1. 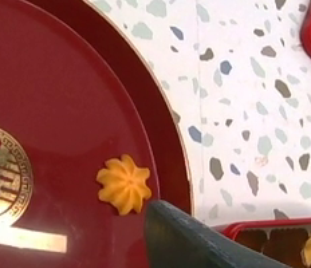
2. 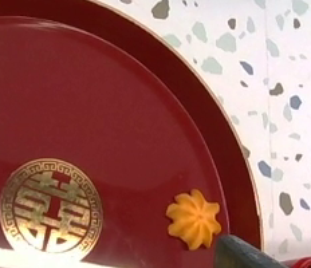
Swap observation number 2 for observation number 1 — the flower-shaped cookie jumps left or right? left
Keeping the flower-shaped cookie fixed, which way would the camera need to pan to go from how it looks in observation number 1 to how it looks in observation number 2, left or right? left
